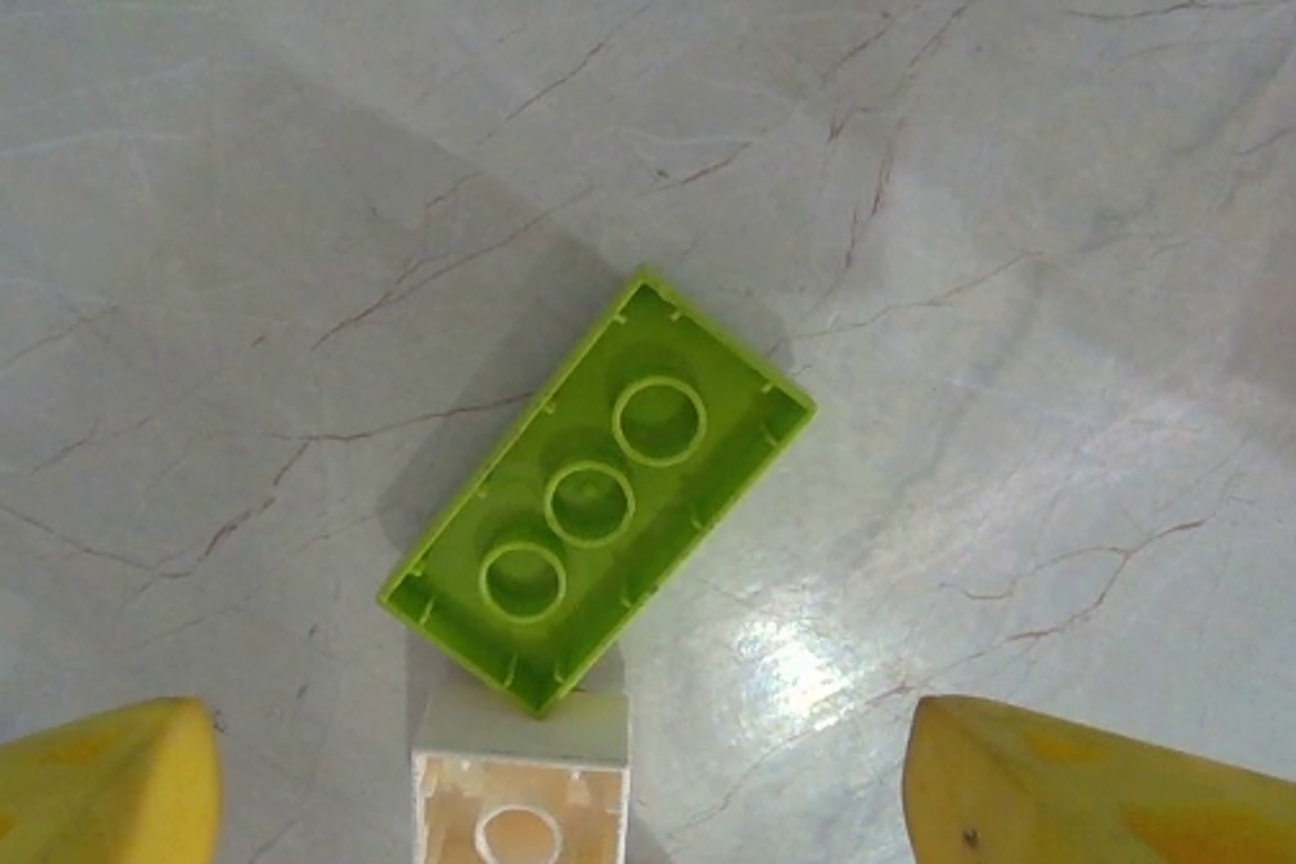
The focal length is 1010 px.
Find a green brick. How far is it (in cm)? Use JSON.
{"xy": [659, 420], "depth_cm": 14.5}
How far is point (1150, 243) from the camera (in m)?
0.143
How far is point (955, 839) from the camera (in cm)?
8.3
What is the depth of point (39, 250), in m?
0.156
